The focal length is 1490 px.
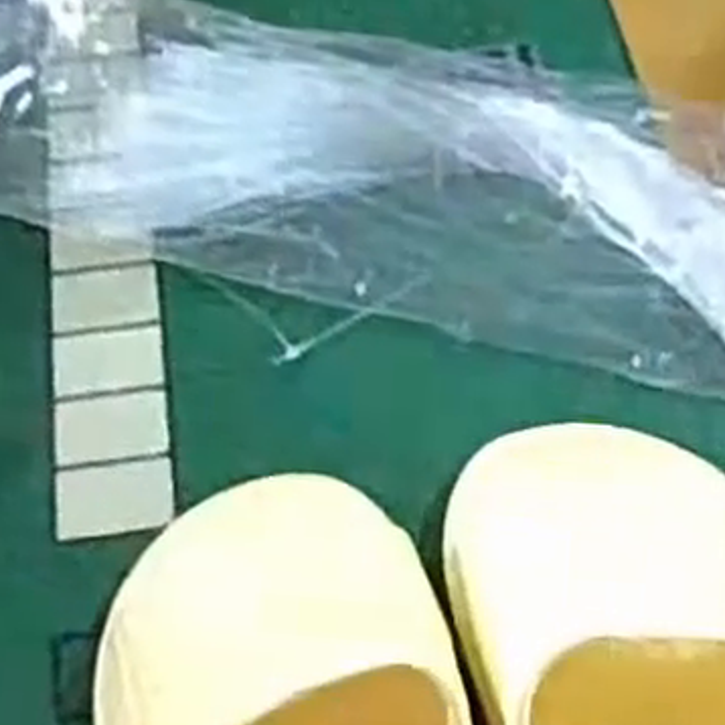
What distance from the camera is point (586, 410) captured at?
53.4 cm

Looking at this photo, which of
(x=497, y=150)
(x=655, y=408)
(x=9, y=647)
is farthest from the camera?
(x=497, y=150)

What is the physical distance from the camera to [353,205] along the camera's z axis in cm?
57.8

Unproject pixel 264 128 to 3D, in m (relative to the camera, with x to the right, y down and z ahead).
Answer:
(-0.037, -0.089, 0.601)

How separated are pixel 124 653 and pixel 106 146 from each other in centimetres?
23.5

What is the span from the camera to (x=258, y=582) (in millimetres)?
440

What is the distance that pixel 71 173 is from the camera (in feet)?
1.964

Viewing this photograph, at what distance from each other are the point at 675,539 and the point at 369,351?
14.4cm

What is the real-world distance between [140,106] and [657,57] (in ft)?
0.700

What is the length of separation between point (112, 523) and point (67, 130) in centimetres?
17.5

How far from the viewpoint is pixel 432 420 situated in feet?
1.752

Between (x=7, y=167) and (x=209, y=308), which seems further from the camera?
(x=7, y=167)

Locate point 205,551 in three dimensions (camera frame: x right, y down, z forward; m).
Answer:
(-0.047, 0.057, 0.454)

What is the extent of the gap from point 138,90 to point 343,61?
0.083 meters

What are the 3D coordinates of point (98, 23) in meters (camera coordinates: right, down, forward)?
(-0.106, -0.136, 0.646)

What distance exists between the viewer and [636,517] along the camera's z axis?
1.508ft

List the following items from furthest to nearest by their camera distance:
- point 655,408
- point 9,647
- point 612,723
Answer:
point 655,408 → point 9,647 → point 612,723

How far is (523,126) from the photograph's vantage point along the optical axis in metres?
0.592

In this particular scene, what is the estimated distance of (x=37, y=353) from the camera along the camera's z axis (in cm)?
55.8

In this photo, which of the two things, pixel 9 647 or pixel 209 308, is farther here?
pixel 209 308

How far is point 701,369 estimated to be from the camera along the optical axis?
0.531 meters

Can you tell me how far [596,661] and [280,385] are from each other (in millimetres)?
174

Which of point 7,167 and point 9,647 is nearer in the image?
point 9,647
